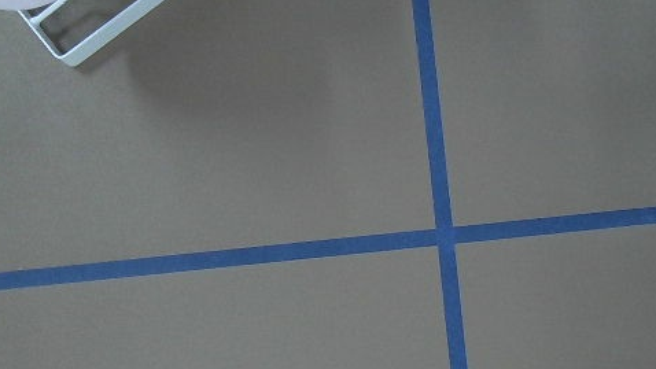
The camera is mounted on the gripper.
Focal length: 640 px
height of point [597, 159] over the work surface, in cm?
Its height is 0.0cm.
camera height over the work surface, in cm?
It's 36.8cm up.
